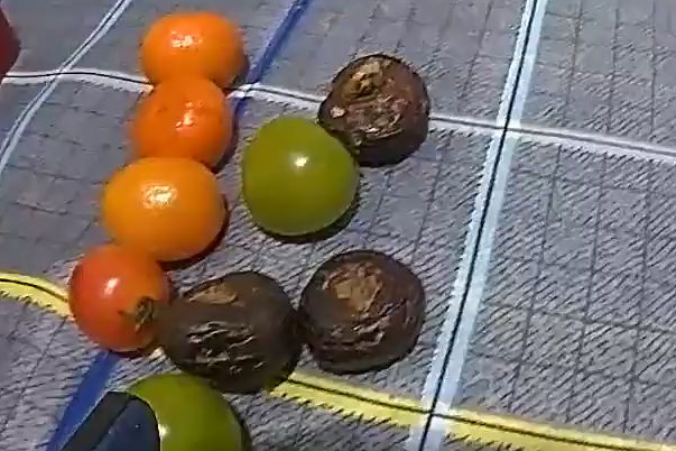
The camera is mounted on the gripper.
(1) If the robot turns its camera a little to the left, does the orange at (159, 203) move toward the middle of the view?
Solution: yes
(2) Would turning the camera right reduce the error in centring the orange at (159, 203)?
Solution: no
